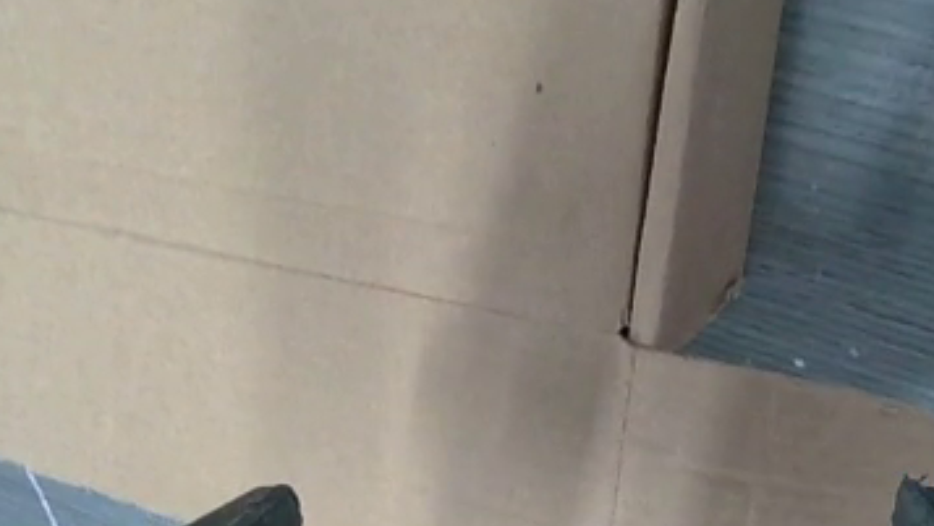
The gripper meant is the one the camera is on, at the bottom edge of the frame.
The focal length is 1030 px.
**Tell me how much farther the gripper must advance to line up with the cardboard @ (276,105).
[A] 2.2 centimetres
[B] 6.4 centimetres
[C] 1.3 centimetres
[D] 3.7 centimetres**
[B]

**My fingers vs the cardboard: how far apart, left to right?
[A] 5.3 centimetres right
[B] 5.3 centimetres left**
[B]

